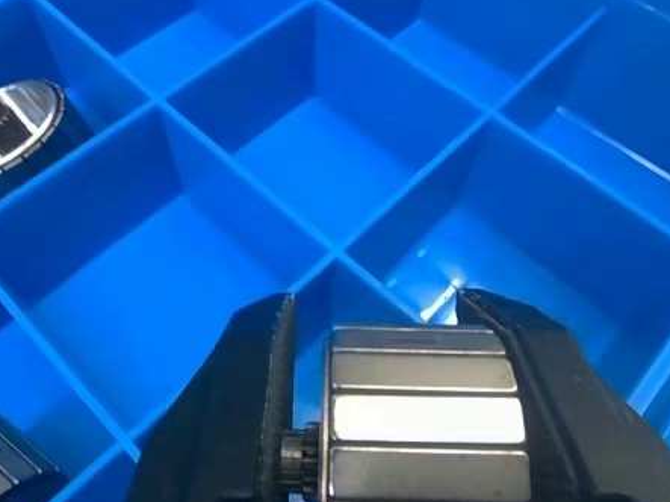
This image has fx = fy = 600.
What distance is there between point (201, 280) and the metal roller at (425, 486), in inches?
3.6

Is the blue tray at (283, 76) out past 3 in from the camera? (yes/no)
yes

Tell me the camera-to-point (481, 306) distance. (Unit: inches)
3.6

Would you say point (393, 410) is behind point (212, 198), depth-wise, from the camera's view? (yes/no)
no

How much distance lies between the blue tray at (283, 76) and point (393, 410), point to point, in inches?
4.5

